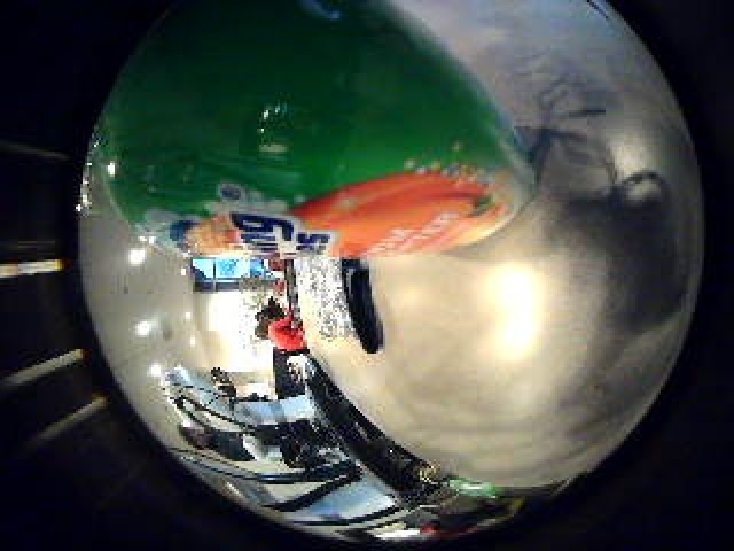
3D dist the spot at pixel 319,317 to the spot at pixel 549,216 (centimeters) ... 26.1
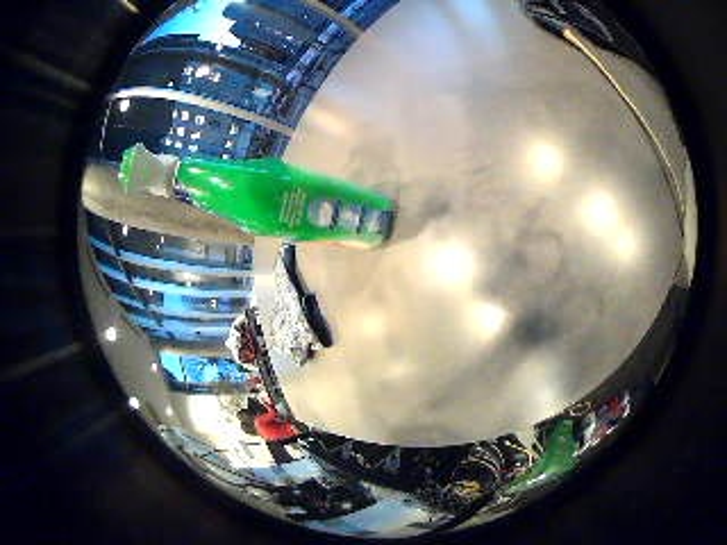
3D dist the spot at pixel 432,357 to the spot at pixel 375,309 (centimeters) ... 8.7
